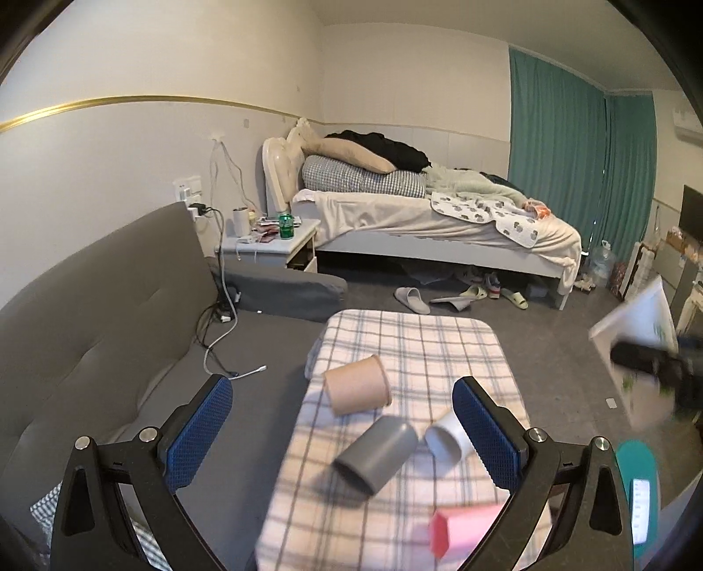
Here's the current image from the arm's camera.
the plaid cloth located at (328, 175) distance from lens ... 1.627 m
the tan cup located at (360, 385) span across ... 0.088 m
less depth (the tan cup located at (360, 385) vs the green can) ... The tan cup
